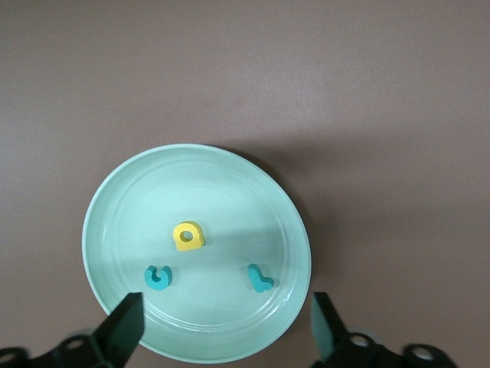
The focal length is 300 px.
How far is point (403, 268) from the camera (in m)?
0.253
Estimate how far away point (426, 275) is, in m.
0.252
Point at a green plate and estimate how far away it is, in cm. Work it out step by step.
Position in the image: (115, 195)
Opposite edges: (110, 173), (283, 332)
Size in the image = sqrt((283 - 110)**2 + (332 - 173)**2) = 235 px
True size ~ 19.8 cm
Distance from the camera = focal length * true size / size in the image = 300 * 19.8 / 235 = 25.3 cm
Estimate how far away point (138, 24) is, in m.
0.241
